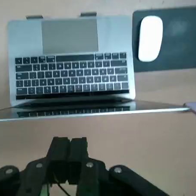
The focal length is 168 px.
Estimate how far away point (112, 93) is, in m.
0.407
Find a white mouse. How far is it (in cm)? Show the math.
Position in the image: (150, 38)
Opposite edges: (148, 61), (152, 16)
Size in pixels = √((152 - 148)² + (61 - 16)²) = 45 px
True size ≈ 11.5 cm
Distance from the camera = focal length · true size / size in pixels = 168 · 11.5 / 45 = 42.9 cm
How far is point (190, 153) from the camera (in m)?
0.572
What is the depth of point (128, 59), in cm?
40.8
